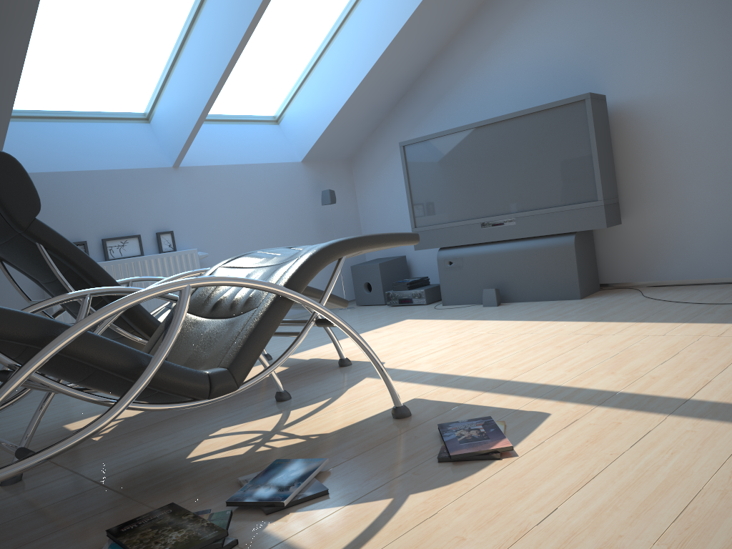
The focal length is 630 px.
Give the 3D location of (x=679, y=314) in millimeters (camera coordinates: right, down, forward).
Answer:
(1756, 226, 3552)

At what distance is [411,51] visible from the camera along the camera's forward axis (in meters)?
5.49

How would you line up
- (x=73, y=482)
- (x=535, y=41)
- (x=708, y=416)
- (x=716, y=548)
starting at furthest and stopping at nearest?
(x=535, y=41) → (x=73, y=482) → (x=708, y=416) → (x=716, y=548)

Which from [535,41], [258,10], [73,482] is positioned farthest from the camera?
[535,41]

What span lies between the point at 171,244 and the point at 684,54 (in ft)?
13.3

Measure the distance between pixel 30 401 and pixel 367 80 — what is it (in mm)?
3638

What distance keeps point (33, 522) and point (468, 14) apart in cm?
494

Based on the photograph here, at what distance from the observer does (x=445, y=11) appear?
17.1 feet

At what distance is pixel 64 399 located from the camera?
3813 millimetres

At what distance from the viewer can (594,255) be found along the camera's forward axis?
16.0 feet

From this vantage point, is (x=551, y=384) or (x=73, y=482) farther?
(x=551, y=384)

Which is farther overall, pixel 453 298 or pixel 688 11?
pixel 453 298

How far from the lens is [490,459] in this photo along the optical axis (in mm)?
1887

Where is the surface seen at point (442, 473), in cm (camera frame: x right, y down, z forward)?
(22, 58, 184)

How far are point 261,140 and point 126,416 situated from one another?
142 inches

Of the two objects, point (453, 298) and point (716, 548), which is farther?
point (453, 298)

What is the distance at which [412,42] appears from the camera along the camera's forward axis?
17.6 ft

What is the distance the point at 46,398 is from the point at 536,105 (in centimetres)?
418

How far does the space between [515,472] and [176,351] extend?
129 centimetres

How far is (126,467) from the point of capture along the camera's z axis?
2.34 m

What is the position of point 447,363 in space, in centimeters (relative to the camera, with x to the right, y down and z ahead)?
(41, 45, 323)

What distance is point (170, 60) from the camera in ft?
16.5

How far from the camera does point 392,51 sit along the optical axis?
17.6 ft
